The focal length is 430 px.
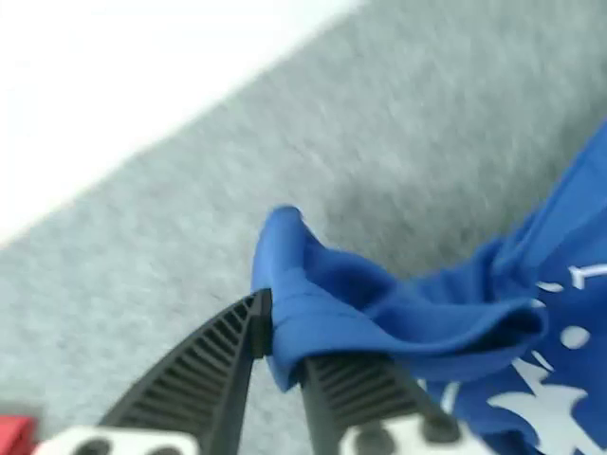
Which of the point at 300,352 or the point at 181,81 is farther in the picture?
the point at 181,81

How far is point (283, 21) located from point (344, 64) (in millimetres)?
57

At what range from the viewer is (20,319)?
34.7cm

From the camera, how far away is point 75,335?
1.049 feet

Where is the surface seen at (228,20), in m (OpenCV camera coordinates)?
(-0.052, -0.148, 0.306)

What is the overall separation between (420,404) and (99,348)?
286 millimetres

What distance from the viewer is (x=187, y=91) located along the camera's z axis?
33.7cm

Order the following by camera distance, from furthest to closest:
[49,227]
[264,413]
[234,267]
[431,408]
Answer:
[49,227]
[234,267]
[264,413]
[431,408]

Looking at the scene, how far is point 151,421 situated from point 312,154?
24.1cm

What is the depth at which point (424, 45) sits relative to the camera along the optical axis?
0.975ft

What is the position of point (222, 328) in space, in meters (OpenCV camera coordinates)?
(-0.021, 0.026, 0.112)

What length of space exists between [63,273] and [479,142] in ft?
1.06

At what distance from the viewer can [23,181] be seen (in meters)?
0.35

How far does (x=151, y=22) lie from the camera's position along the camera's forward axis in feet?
0.94

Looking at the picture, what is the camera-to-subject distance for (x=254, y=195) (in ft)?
1.00

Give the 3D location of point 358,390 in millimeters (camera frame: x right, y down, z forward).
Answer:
(12, 34, 89)

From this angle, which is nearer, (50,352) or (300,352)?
(300,352)

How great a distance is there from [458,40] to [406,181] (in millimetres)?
107

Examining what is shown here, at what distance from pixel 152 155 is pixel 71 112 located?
0.216 ft

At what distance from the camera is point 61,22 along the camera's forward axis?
0.877ft

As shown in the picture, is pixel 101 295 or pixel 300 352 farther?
pixel 101 295

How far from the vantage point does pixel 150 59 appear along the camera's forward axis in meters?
0.31

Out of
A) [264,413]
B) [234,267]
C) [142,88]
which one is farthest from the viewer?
[142,88]
